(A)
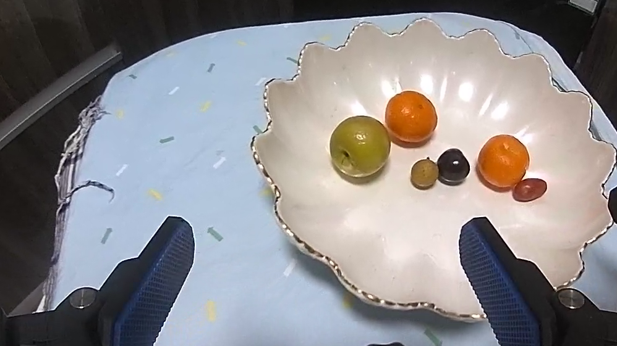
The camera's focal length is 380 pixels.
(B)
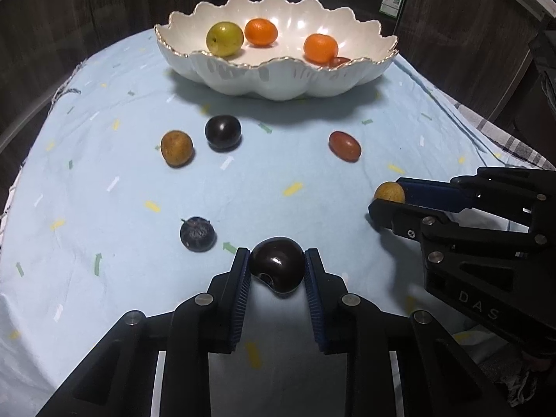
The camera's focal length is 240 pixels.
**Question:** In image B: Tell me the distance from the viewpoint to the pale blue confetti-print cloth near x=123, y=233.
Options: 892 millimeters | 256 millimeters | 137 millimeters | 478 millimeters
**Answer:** 137 millimeters

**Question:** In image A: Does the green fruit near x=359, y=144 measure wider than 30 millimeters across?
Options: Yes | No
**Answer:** Yes

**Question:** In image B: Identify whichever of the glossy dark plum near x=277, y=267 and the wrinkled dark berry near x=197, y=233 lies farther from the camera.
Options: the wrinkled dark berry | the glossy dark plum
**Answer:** the wrinkled dark berry

